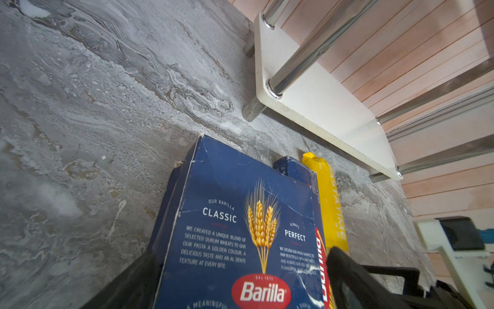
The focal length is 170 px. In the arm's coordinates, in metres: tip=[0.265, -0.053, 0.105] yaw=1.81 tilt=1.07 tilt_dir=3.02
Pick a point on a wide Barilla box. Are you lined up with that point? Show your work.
Wide Barilla box: pixel (235, 235)
Where the gripper would land if it went straight down: (219, 260)
Error right in the picture ≈ 0.013 m
Error up in the picture ≈ 0.014 m
Picture right, in the arm's axes = (cos(yaw), sin(yaw)) = (cos(1.81), sin(1.81)) = (-0.237, 0.972)
Picture up, in the arm's axes = (-sin(yaw), cos(yaw)) = (-0.972, -0.237)
Move = error right * picture right + error up * picture up = 0.013 * (-0.237, 0.972) + 0.014 * (-0.972, -0.237) = (-0.017, 0.009) m
New position = tip + move = (0.265, -0.053) + (-0.017, 0.009) = (0.248, -0.044) m
Length of the move = sqrt((-0.017)^2 + 0.009^2) = 0.019 m
Lined up (within 0.02 m)? 0.019 < 0.02, so yes
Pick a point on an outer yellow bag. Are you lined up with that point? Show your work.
Outer yellow bag: pixel (333, 224)
Where the gripper would land if it went straight down: (219, 260)
Error right in the picture ≈ 0.218 m
Error up in the picture ≈ 0.045 m
Picture right, in the arm's axes = (cos(yaw), sin(yaw)) = (cos(1.81), sin(1.81)) = (-0.237, 0.972)
Picture up, in the arm's axes = (-sin(yaw), cos(yaw)) = (-0.972, -0.237)
Move = error right * picture right + error up * picture up = 0.218 * (-0.237, 0.972) + 0.045 * (-0.972, -0.237) = (-0.095, 0.201) m
New position = tip + move = (0.265, -0.053) + (-0.095, 0.201) = (0.170, 0.148) m
Length of the move = sqrt((-0.095)^2 + 0.201^2) = 0.222 m
Lined up (within 0.02 m)? 0.222 >= 0.02, so no
